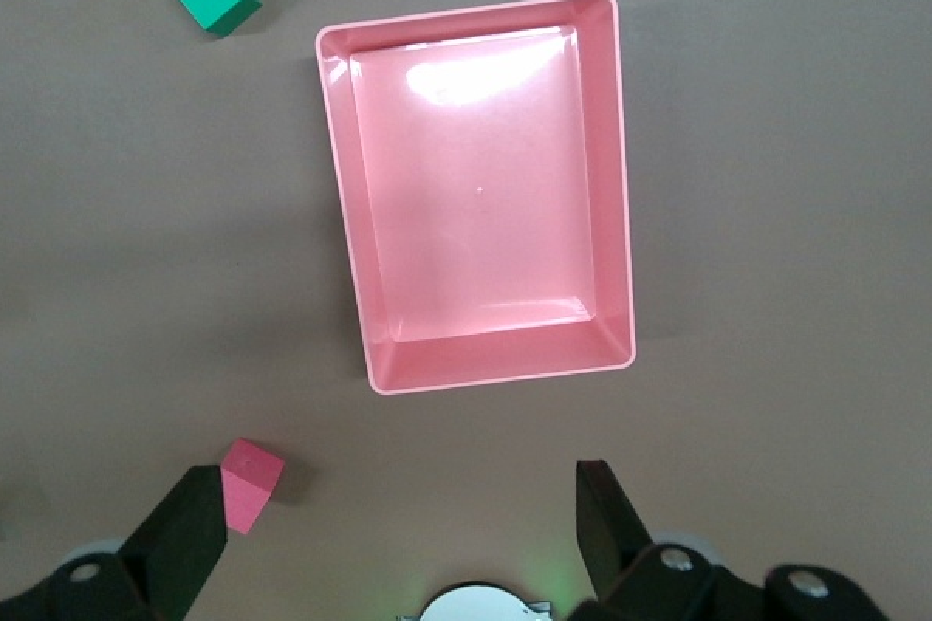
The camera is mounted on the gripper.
[request] For the bin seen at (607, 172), what's the left/right correction for the gripper in inches? A rough figure will do. Tell me briefly.
[reply] Looks like 6 inches right.
[request] Robot, how far forward along the approach axis is the bin from your fingertips in inches? A rough figure will do. Tell me briefly.
[reply] Approx. 15 inches.
